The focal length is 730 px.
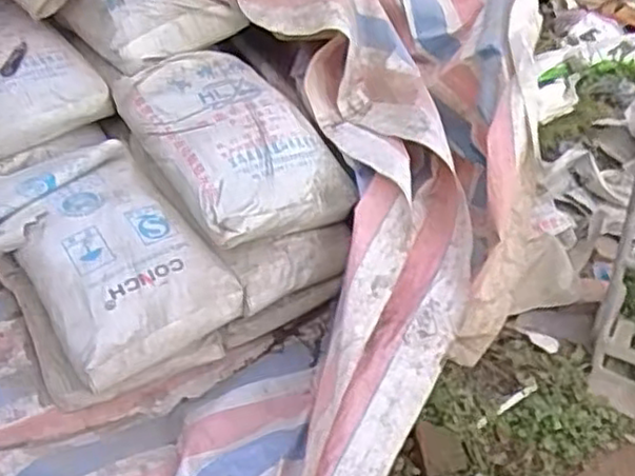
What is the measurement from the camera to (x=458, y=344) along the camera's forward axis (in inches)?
75.51

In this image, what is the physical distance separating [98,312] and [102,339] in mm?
58

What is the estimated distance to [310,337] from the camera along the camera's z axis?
6.227 feet

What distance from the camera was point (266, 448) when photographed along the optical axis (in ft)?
5.269

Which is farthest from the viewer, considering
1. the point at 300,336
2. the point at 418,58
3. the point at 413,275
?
the point at 418,58

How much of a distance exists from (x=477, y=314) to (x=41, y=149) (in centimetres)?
114.9

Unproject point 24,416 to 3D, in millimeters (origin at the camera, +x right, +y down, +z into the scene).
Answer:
(-629, 383, 1551)

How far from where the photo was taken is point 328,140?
1.779 metres

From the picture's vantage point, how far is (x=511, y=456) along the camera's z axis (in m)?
1.790

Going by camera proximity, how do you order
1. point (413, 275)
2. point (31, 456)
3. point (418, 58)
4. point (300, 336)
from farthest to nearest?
point (418, 58) → point (300, 336) → point (413, 275) → point (31, 456)

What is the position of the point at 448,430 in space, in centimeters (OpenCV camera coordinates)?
(31.6, 46.5, 178.7)

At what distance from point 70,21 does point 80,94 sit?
0.217 metres

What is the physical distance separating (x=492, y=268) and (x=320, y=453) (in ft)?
2.147

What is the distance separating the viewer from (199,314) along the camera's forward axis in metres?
1.576

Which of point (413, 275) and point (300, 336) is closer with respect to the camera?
point (413, 275)

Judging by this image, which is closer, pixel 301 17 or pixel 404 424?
pixel 404 424

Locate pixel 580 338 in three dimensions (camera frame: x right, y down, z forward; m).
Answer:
(0.732, 0.280, 2.067)

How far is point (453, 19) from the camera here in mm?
2142

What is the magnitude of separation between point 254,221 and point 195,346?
0.318 m

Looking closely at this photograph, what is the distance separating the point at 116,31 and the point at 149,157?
320 millimetres

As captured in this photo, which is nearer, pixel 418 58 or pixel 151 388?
pixel 151 388

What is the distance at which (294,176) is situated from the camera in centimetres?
165.6

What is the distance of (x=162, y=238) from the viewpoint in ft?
5.302
